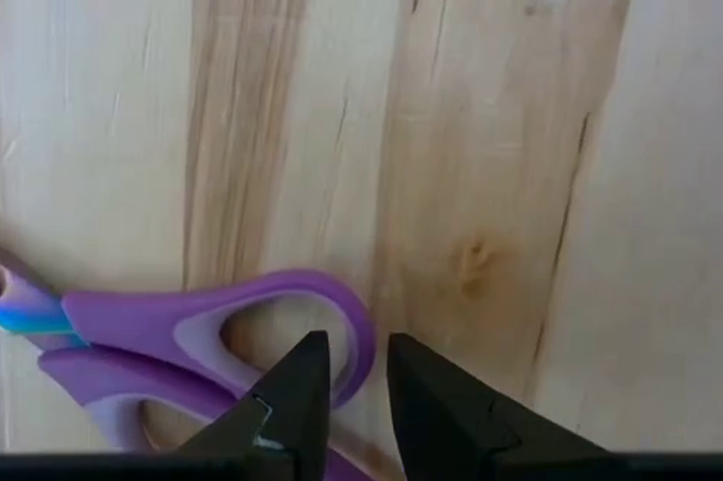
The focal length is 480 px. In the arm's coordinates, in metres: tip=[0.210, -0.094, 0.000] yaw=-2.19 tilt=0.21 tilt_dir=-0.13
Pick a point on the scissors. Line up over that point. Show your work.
Scissors: at (131, 346)
Spot straight below the gripper: (358, 352)
Error right in the image: about -0.049 m
Error up in the image: about 0.003 m
Image right, in the arm's axes = (cos(yaw), sin(yaw)) = (cos(-2.19), sin(-2.19)) = (-0.580, -0.814)
Image up, in the arm's axes = (-sin(yaw), cos(yaw)) = (0.814, -0.580)
Move = error right * image right + error up * image up = -0.049 * (-0.580, -0.814) + 0.003 * (0.814, -0.580) = (0.031, 0.038) m
Goal = tip + move = (0.210, -0.094) + (0.031, 0.038) = (0.241, -0.056) m
Distance to move = sqrt(0.031^2 + 0.038^2) = 0.049 m
Lined up already (within 0.02 m)? 0.049 >= 0.02, so no
